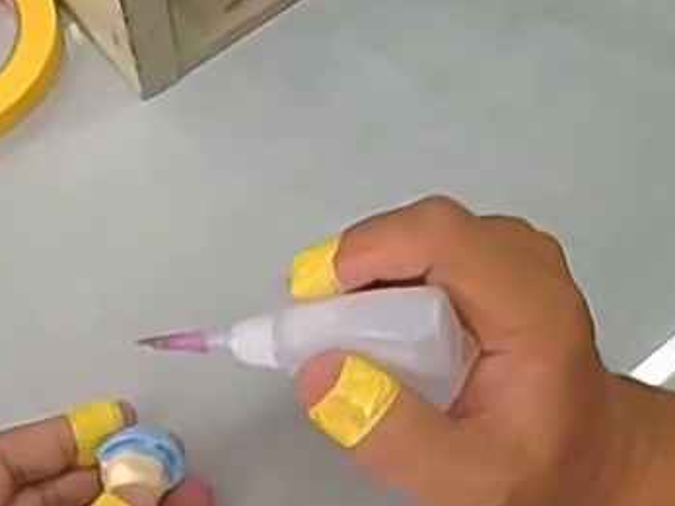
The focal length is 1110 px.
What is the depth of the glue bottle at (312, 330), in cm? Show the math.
Edge pixels: (138, 342), (451, 406)
Physical span ~ 9.3 cm
Span in pixels = sqrt((451 - 138)**2 + (406 - 342)**2) = 319 px
Distance = focal length * physical span / span in pixels = 1110 * 9.3 / 319 = 32.4 cm
